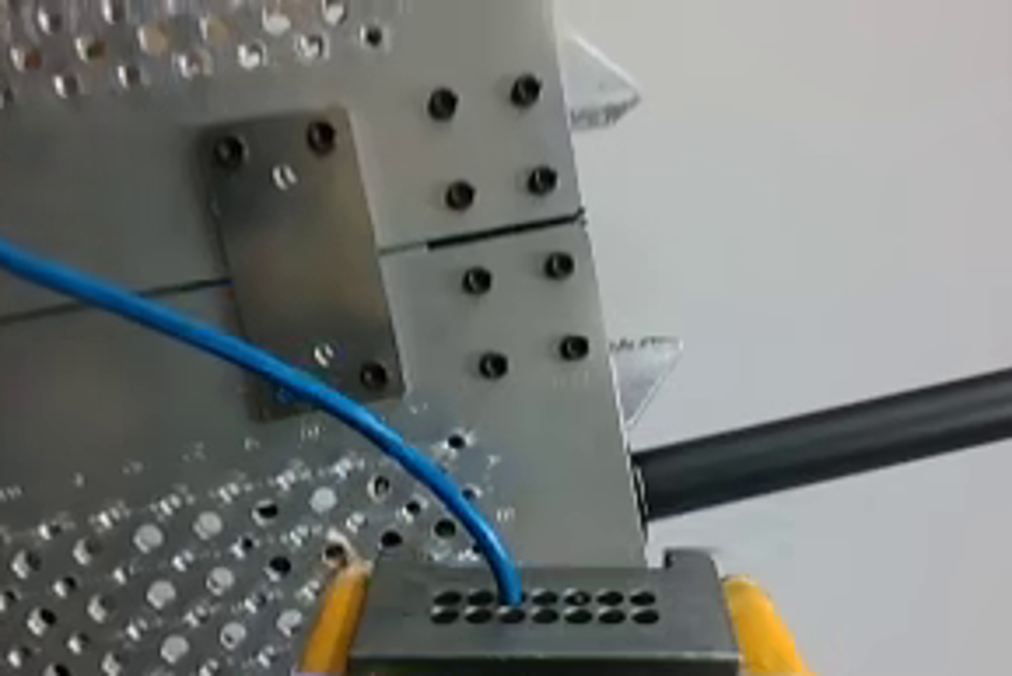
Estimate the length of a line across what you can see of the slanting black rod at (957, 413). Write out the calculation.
Physical size ≈ 2.6 cm
Opposite edges: (951, 386), (965, 447)
Apparent size = √((965 - 951)² + (447 - 386)²) = 63 px
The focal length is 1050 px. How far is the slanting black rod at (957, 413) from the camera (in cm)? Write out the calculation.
Depth = focal length × physical size / apparent size = 1050 × 2.6 / 63 = 43.3 cm
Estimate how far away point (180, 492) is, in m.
0.366
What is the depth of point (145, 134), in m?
0.352
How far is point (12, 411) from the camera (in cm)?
35.4
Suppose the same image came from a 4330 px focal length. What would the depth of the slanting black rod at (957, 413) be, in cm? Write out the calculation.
Depth = focal length × physical size / apparent size = 4330 × 2.6 / 63 = 178.7 cm
